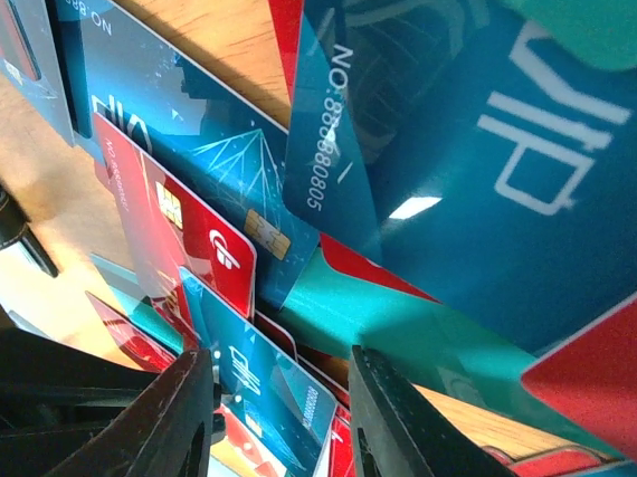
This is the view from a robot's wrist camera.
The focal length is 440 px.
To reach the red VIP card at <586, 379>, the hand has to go right.
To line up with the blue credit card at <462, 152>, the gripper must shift right.
